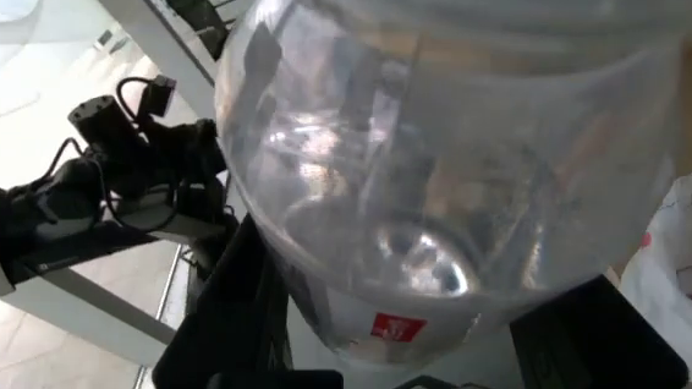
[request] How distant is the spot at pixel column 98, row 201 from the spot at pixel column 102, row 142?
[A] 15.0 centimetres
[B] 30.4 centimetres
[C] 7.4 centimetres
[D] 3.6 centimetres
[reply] [C] 7.4 centimetres
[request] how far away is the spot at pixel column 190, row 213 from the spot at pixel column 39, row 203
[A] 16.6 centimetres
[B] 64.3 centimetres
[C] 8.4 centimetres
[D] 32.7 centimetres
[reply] [A] 16.6 centimetres
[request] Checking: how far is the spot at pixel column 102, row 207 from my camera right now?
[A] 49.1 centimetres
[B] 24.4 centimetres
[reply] [A] 49.1 centimetres
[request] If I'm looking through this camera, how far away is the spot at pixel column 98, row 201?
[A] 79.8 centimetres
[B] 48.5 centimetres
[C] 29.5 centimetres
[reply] [B] 48.5 centimetres
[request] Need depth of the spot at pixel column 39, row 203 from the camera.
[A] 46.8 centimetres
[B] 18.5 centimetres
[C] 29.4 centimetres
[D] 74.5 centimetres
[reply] [A] 46.8 centimetres
